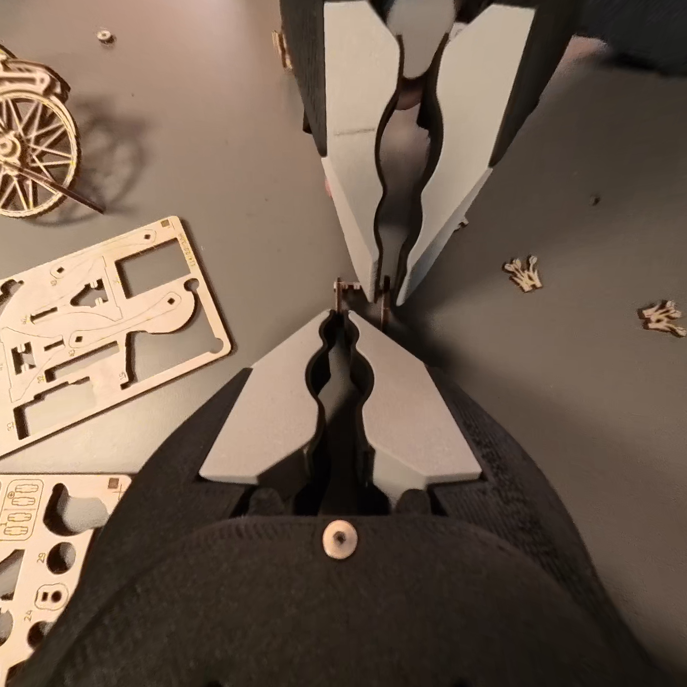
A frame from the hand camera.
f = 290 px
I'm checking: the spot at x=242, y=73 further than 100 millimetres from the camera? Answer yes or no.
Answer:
Yes
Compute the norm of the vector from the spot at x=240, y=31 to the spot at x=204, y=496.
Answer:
About 30.8 centimetres
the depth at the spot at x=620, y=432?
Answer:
About 14.0 centimetres
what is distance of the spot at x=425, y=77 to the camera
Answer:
About 12.2 centimetres
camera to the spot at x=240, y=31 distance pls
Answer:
About 21.4 centimetres
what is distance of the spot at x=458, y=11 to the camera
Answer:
About 9.9 centimetres
